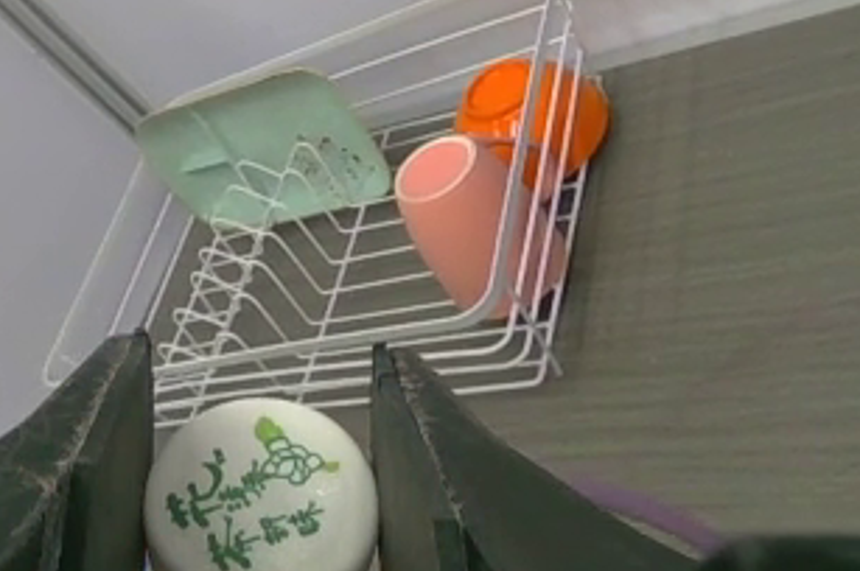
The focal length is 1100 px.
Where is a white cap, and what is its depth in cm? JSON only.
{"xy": [261, 494], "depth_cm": 13.3}
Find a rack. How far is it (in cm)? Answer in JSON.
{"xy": [273, 306], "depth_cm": 89.0}
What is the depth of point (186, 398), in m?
0.120
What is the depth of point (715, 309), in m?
0.636
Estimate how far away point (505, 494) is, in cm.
9.0
